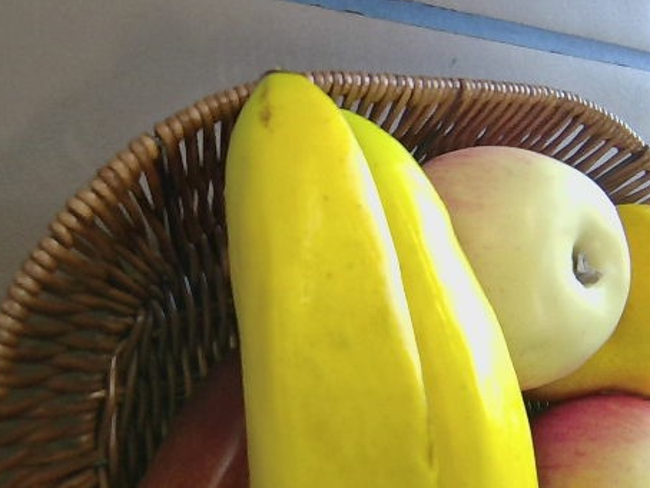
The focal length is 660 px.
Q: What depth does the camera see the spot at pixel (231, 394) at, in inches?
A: around 7.0 inches
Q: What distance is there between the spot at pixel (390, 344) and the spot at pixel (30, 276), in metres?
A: around 0.084 metres
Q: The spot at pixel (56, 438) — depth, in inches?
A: around 7.0 inches
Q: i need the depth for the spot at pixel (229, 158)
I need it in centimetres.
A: around 16.1 centimetres
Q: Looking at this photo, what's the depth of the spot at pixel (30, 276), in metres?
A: around 0.151 metres
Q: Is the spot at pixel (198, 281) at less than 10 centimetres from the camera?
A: no
